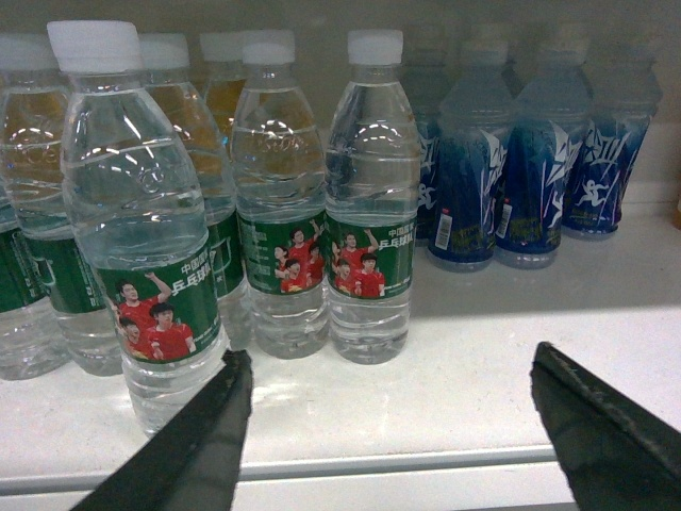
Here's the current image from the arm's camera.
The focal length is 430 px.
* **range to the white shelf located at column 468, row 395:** 11.8 inches.
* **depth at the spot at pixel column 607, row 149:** 18.0 inches.
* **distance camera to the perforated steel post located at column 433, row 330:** Not in view.
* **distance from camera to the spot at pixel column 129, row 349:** 8.6 inches.
